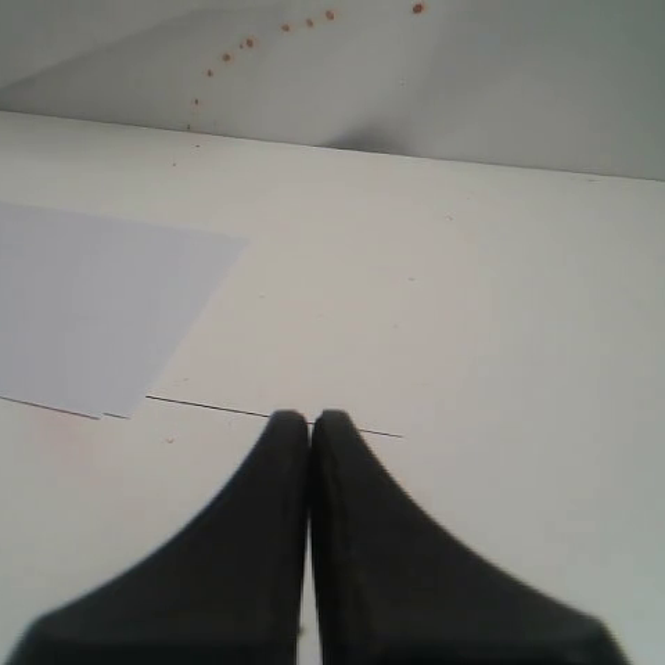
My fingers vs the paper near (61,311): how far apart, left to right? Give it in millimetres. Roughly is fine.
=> left: 155
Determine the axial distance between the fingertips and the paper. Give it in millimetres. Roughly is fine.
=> 326
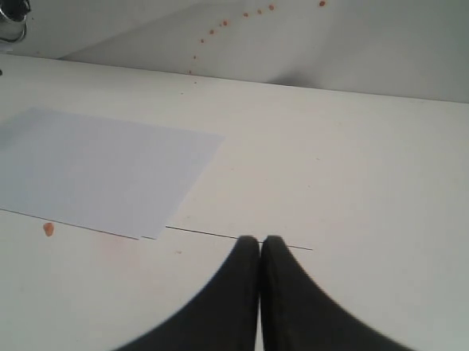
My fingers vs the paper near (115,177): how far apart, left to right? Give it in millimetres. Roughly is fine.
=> left: 158
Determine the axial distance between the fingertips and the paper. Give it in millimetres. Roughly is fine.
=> 327
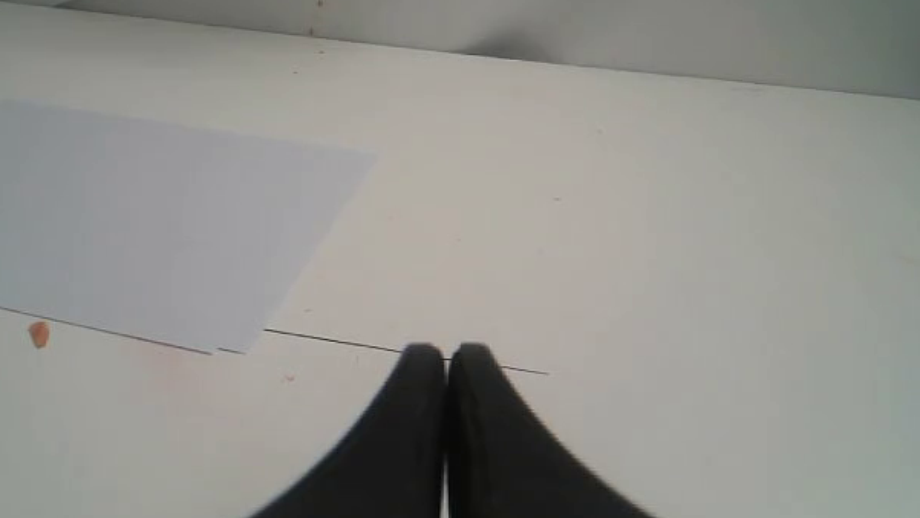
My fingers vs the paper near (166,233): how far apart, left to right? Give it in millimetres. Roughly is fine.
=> left: 159
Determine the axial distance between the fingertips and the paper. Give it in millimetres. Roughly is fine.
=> 326
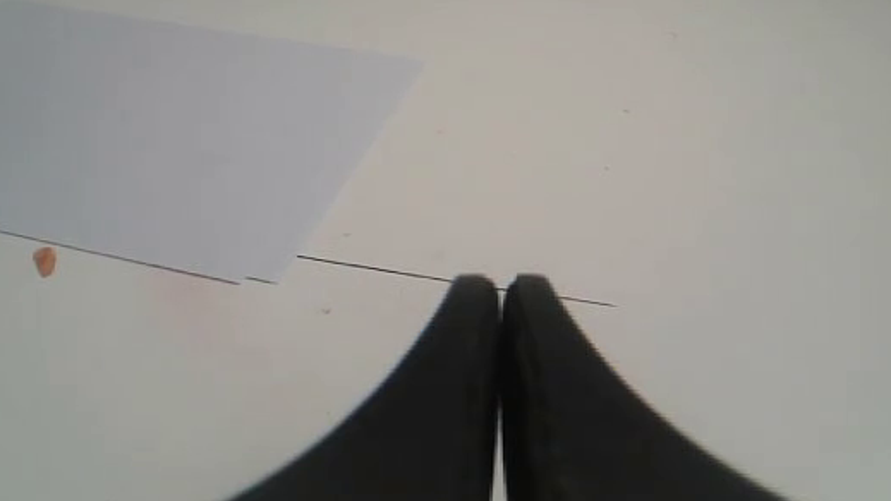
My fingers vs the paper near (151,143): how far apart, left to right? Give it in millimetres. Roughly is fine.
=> left: 179
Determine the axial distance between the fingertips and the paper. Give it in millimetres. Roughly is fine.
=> 332
